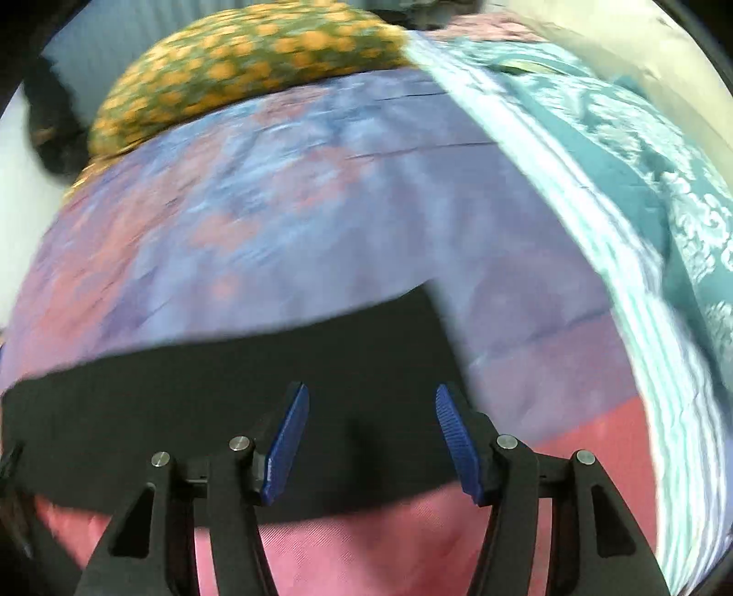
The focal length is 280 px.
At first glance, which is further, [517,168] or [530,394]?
[517,168]

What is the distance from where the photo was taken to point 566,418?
14.1 cm

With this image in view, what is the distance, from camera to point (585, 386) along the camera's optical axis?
0.15m

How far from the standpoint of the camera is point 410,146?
28.2 cm

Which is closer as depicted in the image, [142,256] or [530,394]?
[530,394]

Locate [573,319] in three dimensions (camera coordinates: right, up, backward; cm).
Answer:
(15.0, -0.3, -17.1)

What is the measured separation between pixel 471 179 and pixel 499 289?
0.13 m

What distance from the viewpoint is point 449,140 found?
0.929 feet

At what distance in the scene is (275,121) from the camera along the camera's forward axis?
0.36 meters

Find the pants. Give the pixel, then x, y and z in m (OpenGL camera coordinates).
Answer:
(206, 413), at (-0.114, -0.069, -0.169)

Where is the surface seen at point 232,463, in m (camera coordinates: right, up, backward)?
(-0.037, -0.040, -0.063)

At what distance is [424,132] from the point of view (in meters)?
0.29

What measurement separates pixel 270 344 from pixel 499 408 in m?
0.15

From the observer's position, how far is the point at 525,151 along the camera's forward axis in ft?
0.87

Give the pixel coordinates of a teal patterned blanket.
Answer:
(619, 184)

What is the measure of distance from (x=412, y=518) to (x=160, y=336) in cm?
23.9

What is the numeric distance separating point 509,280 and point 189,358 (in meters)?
0.25

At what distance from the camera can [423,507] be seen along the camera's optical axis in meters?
0.13

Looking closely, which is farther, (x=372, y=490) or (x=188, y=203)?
(x=188, y=203)
